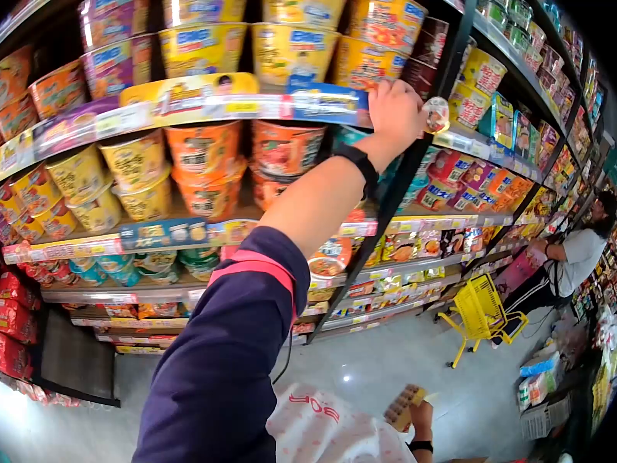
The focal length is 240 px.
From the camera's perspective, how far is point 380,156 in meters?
0.280

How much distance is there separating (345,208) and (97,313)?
108.6cm

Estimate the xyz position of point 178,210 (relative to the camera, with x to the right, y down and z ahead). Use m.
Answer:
(-0.294, -0.051, 0.484)

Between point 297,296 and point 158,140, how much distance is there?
1.131ft

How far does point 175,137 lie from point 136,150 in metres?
0.073

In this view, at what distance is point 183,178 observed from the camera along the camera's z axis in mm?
376

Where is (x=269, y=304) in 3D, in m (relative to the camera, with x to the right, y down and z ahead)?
(-0.032, 0.060, 0.186)

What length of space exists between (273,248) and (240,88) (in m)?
0.229

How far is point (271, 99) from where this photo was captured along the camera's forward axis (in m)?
0.293

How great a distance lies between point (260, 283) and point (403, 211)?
53.3 centimetres

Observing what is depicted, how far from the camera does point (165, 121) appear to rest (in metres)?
0.254

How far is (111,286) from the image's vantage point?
551 mm

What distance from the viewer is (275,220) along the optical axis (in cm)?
24.7

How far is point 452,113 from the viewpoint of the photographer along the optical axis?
452 millimetres

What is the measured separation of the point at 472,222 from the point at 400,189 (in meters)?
0.470

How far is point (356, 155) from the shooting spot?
26.4 centimetres

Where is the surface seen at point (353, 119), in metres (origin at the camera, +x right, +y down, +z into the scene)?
(0.073, -0.176, 0.341)

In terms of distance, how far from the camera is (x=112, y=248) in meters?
0.391
